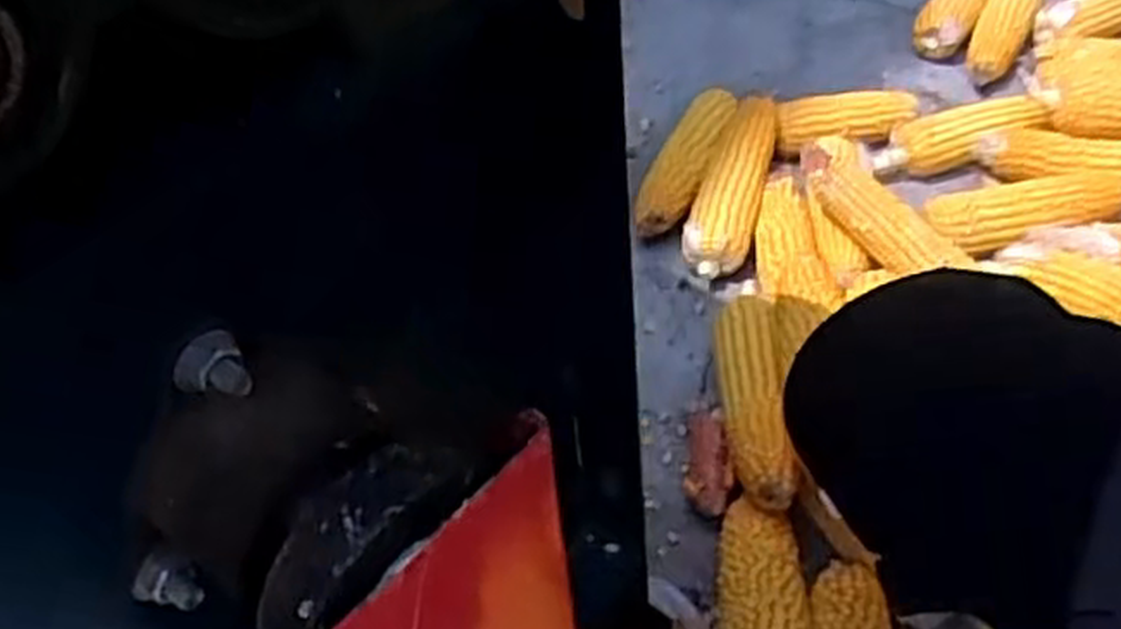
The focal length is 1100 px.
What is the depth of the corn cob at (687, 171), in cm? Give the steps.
Edge pixels: (714, 88), (643, 239)
True size ≈ 15.8 cm
Apparent size = √((714 − 643)² + (239 − 88)²) = 167 px
Distance from the camera = focal length × true size / apparent size = 1100 × 15.8 / 167 = 104.1 cm
